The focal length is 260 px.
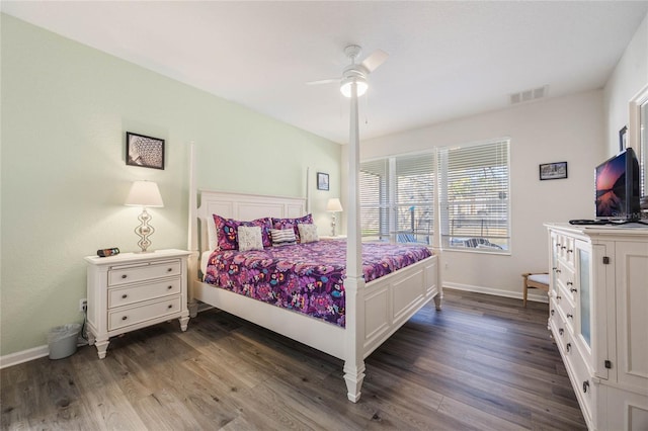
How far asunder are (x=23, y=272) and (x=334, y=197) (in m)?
4.30

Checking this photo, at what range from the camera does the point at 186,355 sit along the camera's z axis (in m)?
2.17

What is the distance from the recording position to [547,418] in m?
1.48

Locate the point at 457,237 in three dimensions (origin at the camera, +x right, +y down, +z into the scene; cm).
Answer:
(213, 35, 418)

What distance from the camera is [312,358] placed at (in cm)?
213

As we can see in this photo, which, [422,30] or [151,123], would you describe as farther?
[151,123]

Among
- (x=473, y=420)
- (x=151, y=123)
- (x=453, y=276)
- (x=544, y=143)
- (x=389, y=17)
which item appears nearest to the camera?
(x=473, y=420)

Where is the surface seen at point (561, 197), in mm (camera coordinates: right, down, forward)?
(3012, -225, 3316)

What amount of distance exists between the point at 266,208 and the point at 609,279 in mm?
3451

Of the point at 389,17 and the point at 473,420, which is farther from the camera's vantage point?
the point at 389,17

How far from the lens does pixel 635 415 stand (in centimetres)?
116

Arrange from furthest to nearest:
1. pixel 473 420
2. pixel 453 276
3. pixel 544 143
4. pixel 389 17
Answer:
1. pixel 453 276
2. pixel 544 143
3. pixel 389 17
4. pixel 473 420

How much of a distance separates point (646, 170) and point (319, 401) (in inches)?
114

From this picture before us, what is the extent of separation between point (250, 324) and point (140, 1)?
290cm

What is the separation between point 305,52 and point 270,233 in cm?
206

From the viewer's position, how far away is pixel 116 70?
256 centimetres

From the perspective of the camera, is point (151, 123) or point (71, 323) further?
point (151, 123)

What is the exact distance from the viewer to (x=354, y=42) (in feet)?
7.45

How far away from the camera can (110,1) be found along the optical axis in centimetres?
187

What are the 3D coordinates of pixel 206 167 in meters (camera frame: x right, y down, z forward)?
(-1.47, -0.60, 3.27)

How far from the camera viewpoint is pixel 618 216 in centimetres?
164

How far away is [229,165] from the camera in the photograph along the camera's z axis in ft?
11.6

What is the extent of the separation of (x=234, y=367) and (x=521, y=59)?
372 cm
